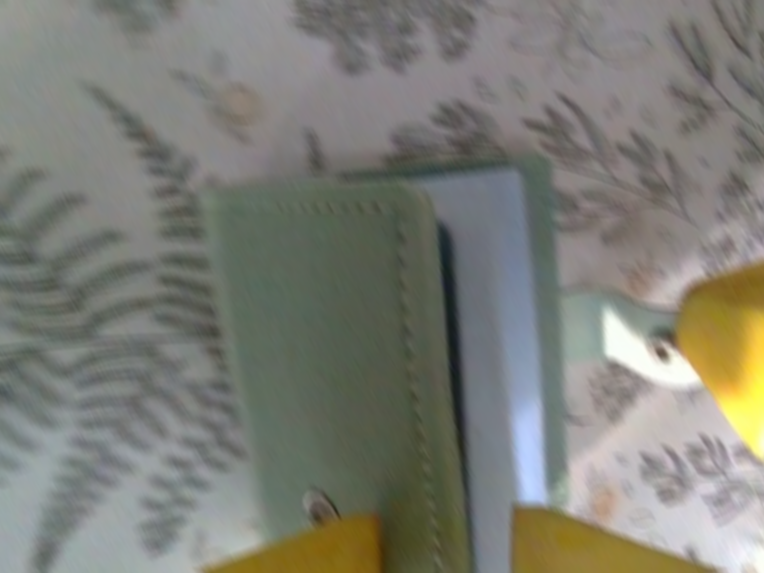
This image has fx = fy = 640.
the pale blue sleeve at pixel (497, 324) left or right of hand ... Right
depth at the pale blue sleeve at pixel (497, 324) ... 15.5 cm
